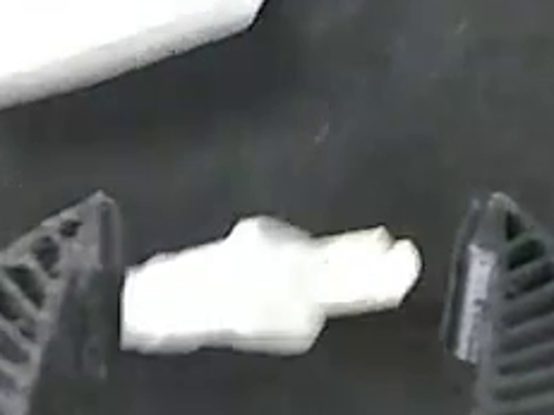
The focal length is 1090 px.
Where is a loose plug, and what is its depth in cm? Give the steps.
Pixel: (274, 286)
Edge pixels: (269, 353), (272, 219)
Size in the image = √((272 - 269)² + (353 - 219)²) = 134 px
Real size ≈ 1.9 cm
Depth = focal length · real size / size in the image = 1090 · 1.9 / 134 = 15.5 cm
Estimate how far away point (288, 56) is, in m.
0.162
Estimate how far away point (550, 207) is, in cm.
14.9
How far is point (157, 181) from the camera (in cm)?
16.3
